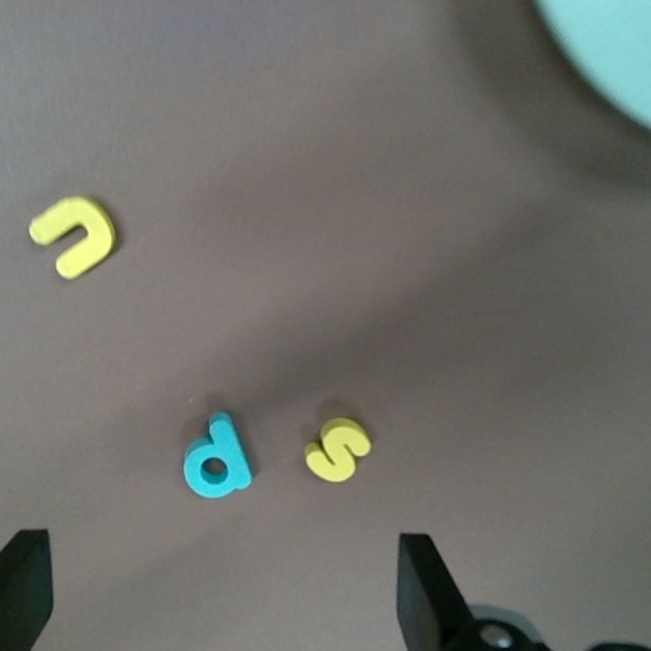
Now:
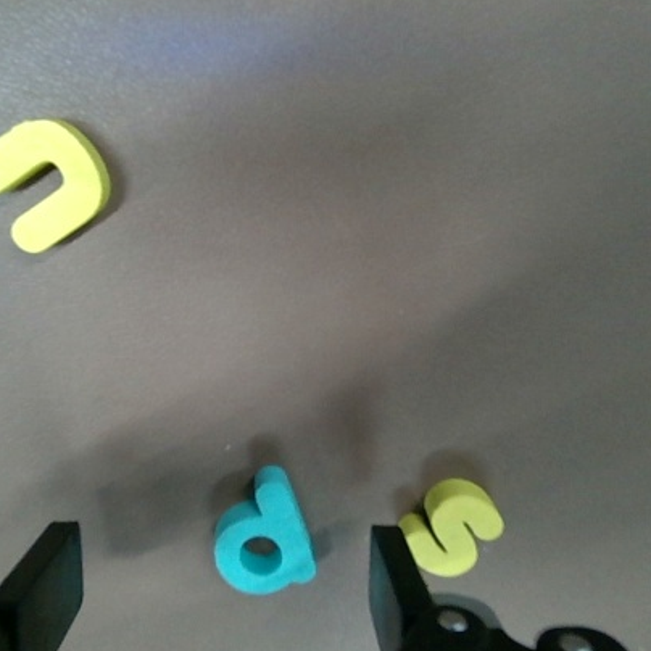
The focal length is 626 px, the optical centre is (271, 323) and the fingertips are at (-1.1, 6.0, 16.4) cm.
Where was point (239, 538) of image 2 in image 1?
[199, 459]
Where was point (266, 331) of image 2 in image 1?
[215, 324]
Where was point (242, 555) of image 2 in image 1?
[202, 470]
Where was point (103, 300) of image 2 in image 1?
[111, 306]
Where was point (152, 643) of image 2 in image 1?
[140, 535]
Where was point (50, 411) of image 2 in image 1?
[74, 379]
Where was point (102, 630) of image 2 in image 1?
[105, 525]
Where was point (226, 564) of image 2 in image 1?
[191, 477]
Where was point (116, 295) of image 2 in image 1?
[119, 303]
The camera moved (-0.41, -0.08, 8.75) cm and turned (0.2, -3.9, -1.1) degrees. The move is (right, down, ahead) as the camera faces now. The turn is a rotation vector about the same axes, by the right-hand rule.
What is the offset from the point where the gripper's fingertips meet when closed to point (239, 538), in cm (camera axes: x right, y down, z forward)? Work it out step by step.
Same point in image 1: (199, 459)
Lens distortion: small
Corrected for the turn = (199, 459) rotated by (-0.2, 3.9, 1.1) degrees = (239, 460)
Parallax in y = 460 - 538 = -78 px
Pixels from centre = 460 - 323 = 137 px
Depth = (focal length × move down - pixels from centre × move ahead) / parallax = (626 × (-0.08) - 137 × 8.75) / (-78) = (-50.08 - 1198.75) / (-78) = -1248.83 / (-78) = 16.0 cm
Right of the camera = (x - centre x) × depth / focal length = (239 - 271) × 16.0 / 626 = -0.8 cm
Down from the camera = (y - centre y) × depth / focal length = (538 - 323) × 16.0 / 626 = 5.5 cm
Offset = (right, down, depth) - fingertips = (-0.8, 5.5, 16.0) - (-1.1, 6.0, 16.4) = (0.3, -0.5, -0.4) cm
Between the fingers? yes
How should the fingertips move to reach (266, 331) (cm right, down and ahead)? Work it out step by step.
Same point in image 1: (215, 324)
Lens distortion: small
Corrected for the turn = (215, 324) rotated by (-0.2, 3.9, 1.1) degrees = (258, 326)
Parallax in x = 258 - 266 = -8 px, too small to triangulate
Estimated depth ≈ 14.9 cm
Right of the camera = (x - centre x) × depth / focal length = (266 - 271) × 14.9 / 626 = -0.1 cm
Down from the camera = (y - centre y) × depth / focal length = (331 - 323) × 14.9 / 626 = 0.2 cm
Offset = (right, down, depth) - fingertips = (-0.1, 0.2, 14.9) - (-1.1, 6.0, 16.4) = (1.0, -5.8, -1.5) cm
Between the fingers? no
